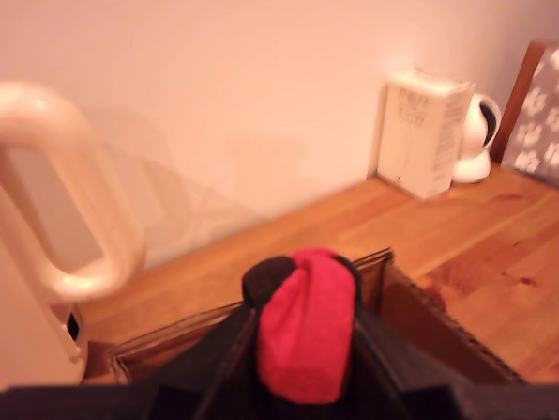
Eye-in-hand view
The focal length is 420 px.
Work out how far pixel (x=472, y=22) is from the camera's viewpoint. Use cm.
58.0 centimetres

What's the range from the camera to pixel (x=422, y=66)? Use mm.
568 millimetres

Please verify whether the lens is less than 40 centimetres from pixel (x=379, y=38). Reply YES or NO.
NO

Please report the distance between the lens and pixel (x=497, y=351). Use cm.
37.8 centimetres

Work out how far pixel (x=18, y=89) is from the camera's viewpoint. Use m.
0.224 metres

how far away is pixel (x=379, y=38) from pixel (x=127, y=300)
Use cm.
40.9 centimetres

